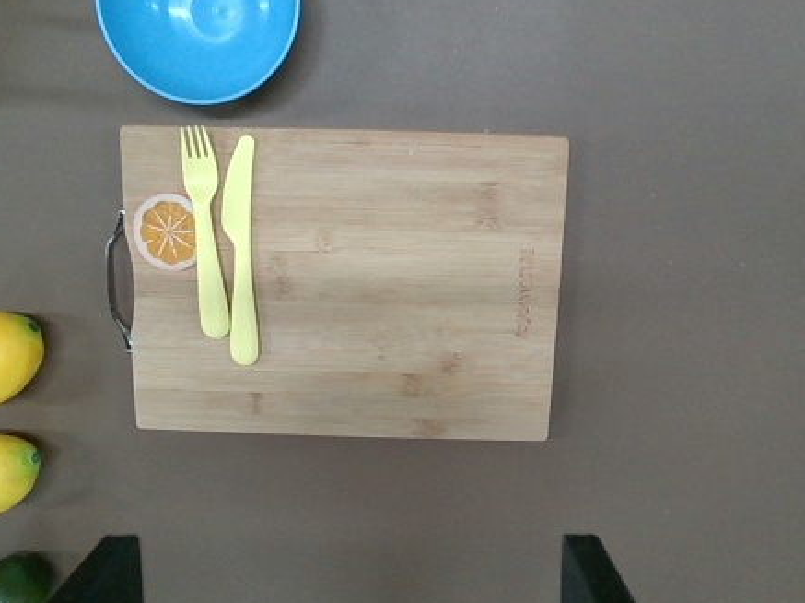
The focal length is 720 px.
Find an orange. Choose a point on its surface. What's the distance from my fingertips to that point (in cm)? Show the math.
Where the fingertips would meet: pixel (353, 551), depth: about 16.4 cm
Orange: pixel (164, 225), depth: about 52.8 cm
Ahead = object depth - fingertip depth = 52.8 - 16.4 = 36.4 cm
Right of the fingertips: about -16.2 cm
Down from the fingertips: about -10.3 cm
Straight-line distance = sqrt(ahead^2 + right^2 + down^2) = sqrt(36.4^2 + (-16.2)^2 + (-10.3)^2) = 41.2 cm
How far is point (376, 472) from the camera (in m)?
0.585
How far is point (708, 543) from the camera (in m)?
0.597
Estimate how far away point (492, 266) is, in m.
0.536
